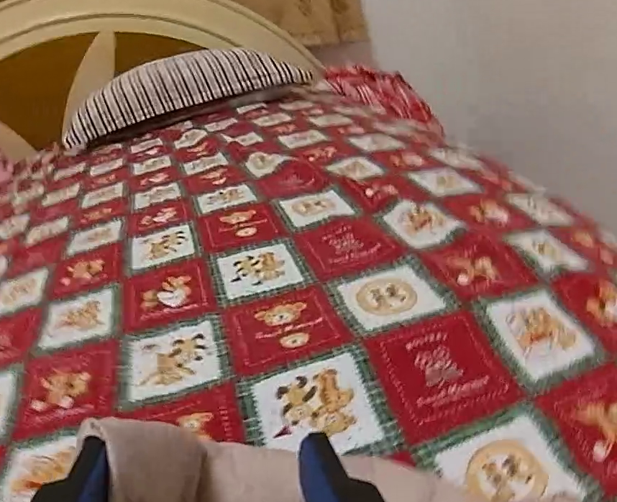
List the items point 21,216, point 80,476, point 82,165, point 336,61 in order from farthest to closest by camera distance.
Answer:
1. point 336,61
2. point 82,165
3. point 21,216
4. point 80,476

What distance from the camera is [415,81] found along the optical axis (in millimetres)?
1591

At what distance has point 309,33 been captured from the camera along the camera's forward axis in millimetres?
1379

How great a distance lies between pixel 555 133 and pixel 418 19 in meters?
0.632

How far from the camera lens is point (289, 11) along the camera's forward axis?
1336mm

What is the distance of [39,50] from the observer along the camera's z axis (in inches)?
43.77

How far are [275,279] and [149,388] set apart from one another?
0.160 metres

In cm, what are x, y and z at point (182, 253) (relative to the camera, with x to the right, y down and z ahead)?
(-13.6, 0.1, 46.6)

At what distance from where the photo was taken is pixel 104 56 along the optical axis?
1200 mm

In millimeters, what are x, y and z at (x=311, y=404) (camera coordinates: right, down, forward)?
(4, 98, 274)

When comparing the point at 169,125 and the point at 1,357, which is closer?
the point at 1,357

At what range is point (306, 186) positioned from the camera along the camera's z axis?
58.5 cm

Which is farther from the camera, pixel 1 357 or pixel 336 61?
pixel 336 61

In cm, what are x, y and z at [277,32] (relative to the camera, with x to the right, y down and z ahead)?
(-6.3, -72.9, 133.9)

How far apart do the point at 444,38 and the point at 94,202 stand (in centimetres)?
145.1

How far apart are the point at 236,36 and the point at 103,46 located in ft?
1.369

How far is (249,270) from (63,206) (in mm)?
458

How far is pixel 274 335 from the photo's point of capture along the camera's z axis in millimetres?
341

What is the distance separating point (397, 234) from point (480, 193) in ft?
0.527

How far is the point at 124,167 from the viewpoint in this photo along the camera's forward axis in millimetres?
817

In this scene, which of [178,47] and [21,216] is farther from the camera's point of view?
[178,47]

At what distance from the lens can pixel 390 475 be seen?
0.201m

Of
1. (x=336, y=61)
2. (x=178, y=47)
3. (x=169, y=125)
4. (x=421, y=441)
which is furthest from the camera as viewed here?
(x=336, y=61)
